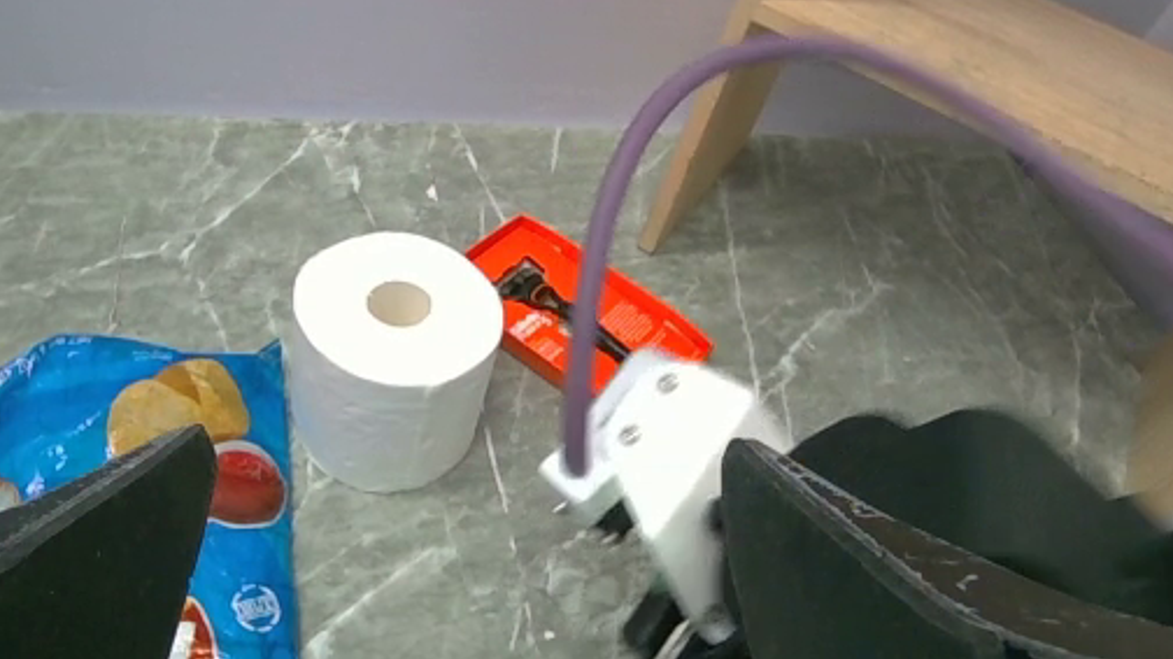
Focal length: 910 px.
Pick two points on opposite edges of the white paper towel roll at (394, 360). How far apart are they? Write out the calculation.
Actual size ~ 14.4 cm
Opposite edges: (394, 234), (394, 490)
Apparent size = 490 - 234 = 256 px
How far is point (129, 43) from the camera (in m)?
0.67
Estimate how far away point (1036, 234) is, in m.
0.82
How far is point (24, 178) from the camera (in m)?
0.64
